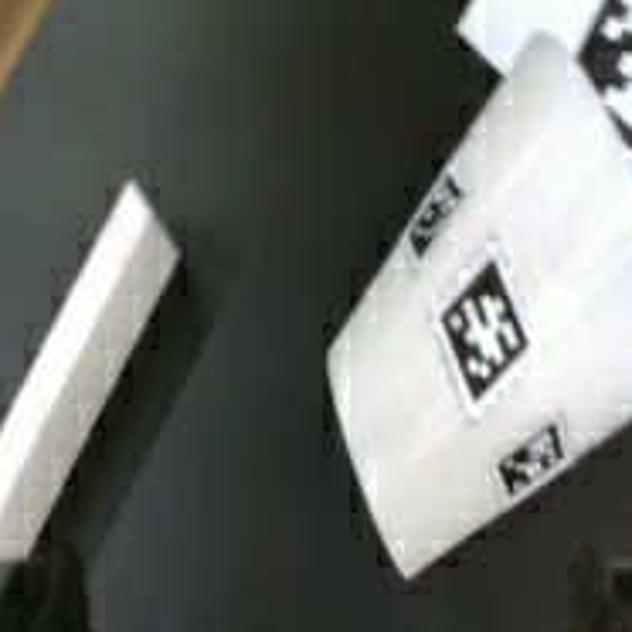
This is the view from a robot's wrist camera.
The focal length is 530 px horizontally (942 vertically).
Guess how far the point at (x=25, y=287) is from the lens.
33.1 centimeters
What's the distance from my viewpoint to the point at (x=178, y=463)?
28.0 centimeters
Which sits further from the lens, the point at (x=497, y=11) or the point at (x=535, y=130)?
The point at (x=497, y=11)
What's the depth to the point at (x=348, y=334)?
21.2 centimeters
